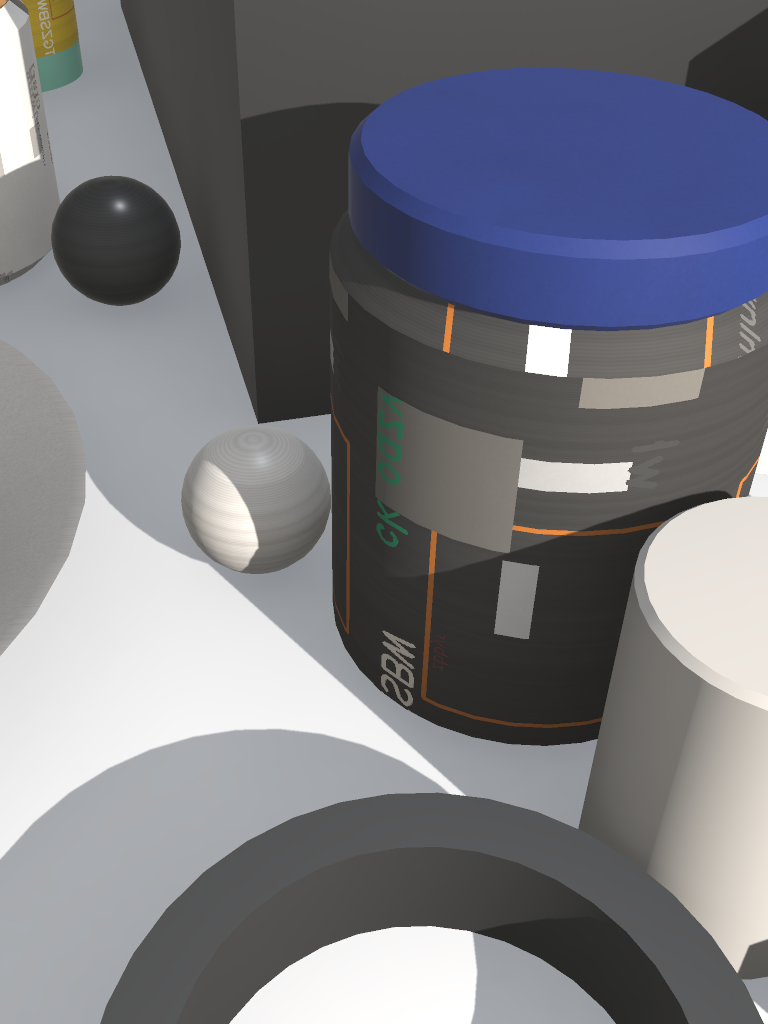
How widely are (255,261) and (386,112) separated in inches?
3.75

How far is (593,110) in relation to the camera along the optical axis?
0.20 metres

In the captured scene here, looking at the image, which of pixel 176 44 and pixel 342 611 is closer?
pixel 342 611

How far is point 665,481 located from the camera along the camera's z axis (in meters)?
0.19

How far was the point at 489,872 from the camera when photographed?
191 millimetres

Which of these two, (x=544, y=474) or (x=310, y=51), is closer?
(x=544, y=474)

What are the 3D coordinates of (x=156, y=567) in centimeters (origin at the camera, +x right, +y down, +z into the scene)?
(-5.4, 1.3, 27.5)

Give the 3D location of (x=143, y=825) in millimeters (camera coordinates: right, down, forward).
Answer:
(-46, 60, 219)

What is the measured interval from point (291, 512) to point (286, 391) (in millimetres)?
72

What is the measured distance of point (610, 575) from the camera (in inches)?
7.87

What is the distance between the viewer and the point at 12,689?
0.24 metres

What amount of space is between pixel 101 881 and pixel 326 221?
16.5cm

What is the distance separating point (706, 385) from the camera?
179mm

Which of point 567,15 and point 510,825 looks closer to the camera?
point 510,825

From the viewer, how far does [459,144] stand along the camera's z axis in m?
0.19

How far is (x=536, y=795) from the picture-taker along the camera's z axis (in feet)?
0.74

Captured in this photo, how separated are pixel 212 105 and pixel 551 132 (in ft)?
0.48
